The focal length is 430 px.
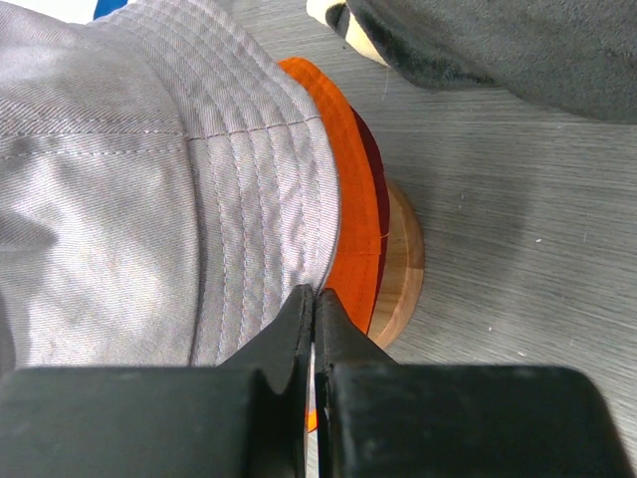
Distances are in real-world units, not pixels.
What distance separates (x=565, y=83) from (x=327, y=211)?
0.121 metres

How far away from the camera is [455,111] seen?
284 mm

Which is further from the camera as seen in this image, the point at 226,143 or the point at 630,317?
the point at 630,317

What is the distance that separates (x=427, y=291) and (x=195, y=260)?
185mm

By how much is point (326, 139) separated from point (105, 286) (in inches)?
3.46

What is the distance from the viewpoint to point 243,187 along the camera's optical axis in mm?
147

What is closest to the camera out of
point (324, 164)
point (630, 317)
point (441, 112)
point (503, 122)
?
point (324, 164)

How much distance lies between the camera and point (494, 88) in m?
0.266

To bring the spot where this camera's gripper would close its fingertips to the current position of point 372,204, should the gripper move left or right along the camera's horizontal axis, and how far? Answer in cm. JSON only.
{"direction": "right", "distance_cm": 2.5}

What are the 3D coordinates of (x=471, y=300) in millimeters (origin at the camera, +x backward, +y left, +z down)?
(-263, -94, 38)

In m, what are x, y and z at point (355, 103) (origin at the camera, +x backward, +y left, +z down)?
(-0.342, -0.030, -0.108)

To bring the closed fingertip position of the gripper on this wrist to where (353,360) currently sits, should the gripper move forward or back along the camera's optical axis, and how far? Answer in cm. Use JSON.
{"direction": "back", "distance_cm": 6.6}

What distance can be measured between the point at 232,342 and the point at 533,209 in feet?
0.620

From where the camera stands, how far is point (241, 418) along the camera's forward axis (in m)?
0.034

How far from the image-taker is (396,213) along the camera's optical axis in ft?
0.907

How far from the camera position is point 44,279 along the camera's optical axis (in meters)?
0.127

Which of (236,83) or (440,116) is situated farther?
(440,116)

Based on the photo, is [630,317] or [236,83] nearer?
[236,83]

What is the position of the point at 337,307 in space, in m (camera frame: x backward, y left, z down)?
(-0.120, -0.005, 0.019)

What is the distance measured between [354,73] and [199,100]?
0.747ft

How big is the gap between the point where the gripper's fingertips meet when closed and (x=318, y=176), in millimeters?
42

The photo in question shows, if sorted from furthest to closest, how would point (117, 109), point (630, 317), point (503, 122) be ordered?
point (503, 122) → point (630, 317) → point (117, 109)

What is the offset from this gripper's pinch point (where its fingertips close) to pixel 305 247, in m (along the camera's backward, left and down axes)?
(0.000, 0.003, -0.017)

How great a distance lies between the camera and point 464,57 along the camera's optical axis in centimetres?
21.7

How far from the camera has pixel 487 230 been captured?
26.1 centimetres

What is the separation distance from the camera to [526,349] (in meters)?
0.239
